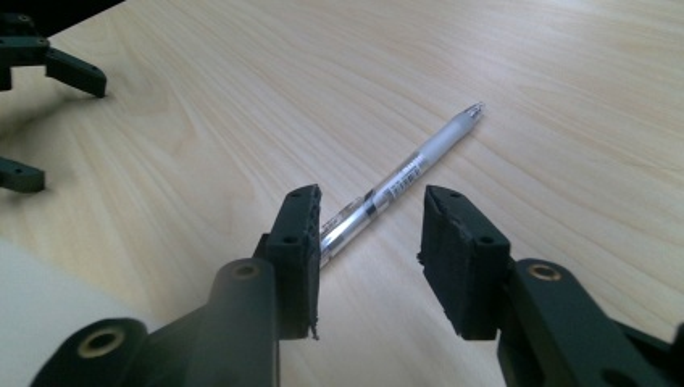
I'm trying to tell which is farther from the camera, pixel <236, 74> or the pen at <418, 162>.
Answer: pixel <236, 74>
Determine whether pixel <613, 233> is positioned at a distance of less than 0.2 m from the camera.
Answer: yes
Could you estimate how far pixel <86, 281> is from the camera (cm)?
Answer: about 18.3 cm
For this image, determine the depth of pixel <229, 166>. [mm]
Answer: about 214 mm
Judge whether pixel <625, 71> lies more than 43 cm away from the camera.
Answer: no
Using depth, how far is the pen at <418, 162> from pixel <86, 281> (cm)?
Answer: about 18.5 cm
